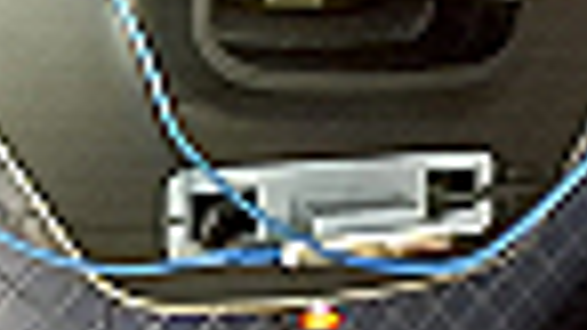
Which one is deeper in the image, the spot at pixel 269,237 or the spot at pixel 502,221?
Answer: The spot at pixel 502,221 is the farther one.
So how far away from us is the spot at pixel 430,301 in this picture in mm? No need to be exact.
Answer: Somewhere near 936 millimetres.
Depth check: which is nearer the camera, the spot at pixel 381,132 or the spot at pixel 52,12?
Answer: That's the spot at pixel 52,12.
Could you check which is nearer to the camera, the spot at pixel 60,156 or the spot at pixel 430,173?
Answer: That would be the spot at pixel 60,156.
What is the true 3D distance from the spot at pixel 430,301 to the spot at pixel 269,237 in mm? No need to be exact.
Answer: Best guess: 574 millimetres.
